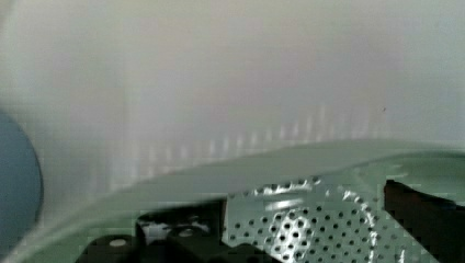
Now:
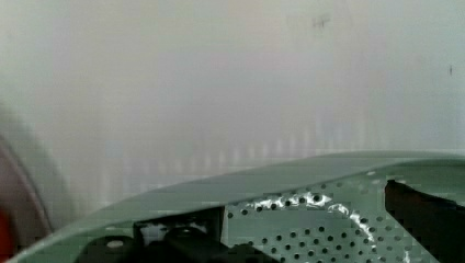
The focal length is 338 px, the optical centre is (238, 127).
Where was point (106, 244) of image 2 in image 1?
on the gripper
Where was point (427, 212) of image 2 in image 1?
on the gripper
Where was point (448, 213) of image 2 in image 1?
on the gripper
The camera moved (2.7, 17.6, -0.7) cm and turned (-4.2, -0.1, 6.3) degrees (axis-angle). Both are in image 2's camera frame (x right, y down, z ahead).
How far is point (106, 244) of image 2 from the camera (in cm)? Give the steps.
Same point in image 1: it moves with the camera, so can't triangulate
Depth by eye ≈ 9.7 cm
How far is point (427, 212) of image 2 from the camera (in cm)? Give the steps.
Same point in image 1: it moves with the camera, so can't triangulate
Depth by eye ≈ 13.6 cm
